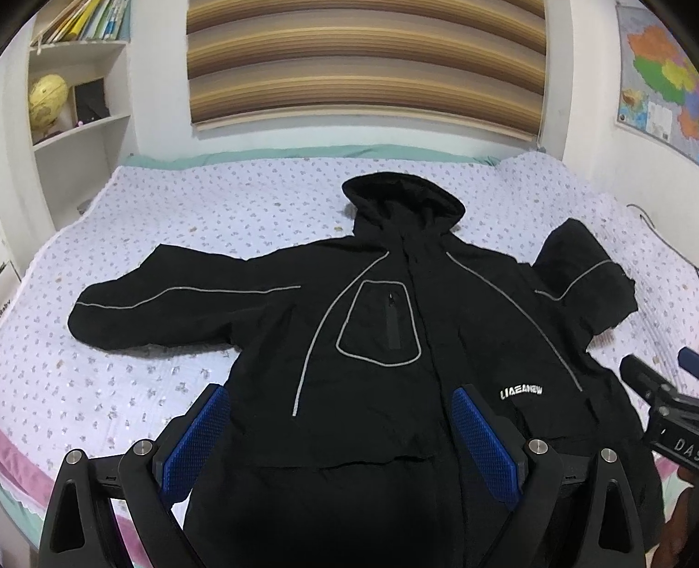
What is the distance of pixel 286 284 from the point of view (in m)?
0.418

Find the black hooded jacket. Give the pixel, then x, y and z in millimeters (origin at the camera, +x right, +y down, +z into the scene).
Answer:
[395,322], at (60, 50, 367)

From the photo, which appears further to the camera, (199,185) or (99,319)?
(199,185)

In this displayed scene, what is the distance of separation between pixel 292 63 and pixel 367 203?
2.091 feet

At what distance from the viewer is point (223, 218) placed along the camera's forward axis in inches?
24.51

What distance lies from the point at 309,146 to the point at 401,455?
1.008m

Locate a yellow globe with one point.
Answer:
(48,99)

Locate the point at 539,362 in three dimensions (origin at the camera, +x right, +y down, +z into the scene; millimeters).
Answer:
(250, 98, 304)

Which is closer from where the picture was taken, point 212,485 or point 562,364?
point 212,485

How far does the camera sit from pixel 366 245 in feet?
1.657

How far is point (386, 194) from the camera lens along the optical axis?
2.039 ft

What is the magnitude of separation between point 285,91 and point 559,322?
1007 millimetres

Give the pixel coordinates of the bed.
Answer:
(174, 221)

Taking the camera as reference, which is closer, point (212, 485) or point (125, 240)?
point (212, 485)

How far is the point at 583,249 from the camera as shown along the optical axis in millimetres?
368

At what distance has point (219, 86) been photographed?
75.8 cm

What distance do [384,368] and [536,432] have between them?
0.611 feet

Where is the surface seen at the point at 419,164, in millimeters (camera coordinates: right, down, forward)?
(234, -402, 872)

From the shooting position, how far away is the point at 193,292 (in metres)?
0.358

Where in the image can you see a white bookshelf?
(80,132)

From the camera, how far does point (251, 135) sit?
0.913 metres
